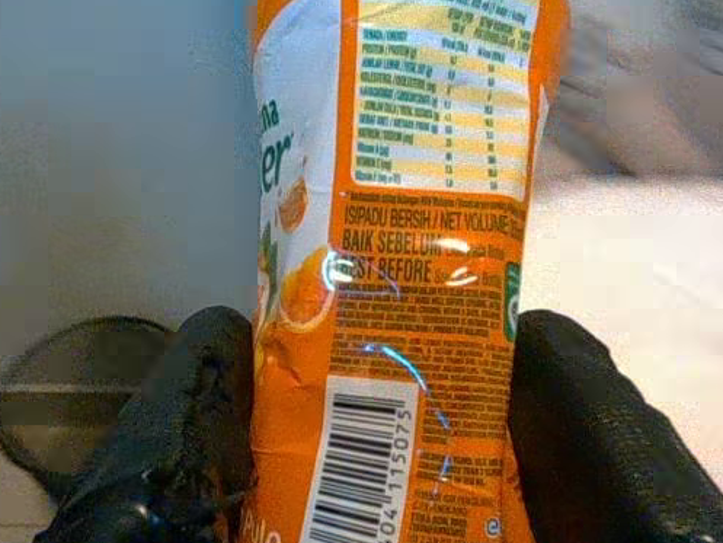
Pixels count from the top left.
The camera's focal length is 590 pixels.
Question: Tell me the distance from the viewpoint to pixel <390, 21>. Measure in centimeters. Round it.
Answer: Estimated at 7 centimeters.

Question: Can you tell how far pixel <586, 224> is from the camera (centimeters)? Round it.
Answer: I'd estimate 40 centimeters.

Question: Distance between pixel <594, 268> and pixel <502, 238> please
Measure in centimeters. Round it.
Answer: They're about 32 centimeters apart.

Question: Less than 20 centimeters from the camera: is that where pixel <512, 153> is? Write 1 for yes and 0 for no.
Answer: 1

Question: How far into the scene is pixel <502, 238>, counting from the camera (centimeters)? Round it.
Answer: Approximately 8 centimeters.

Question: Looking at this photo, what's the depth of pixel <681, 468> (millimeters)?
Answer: I'd estimate 63 millimeters.

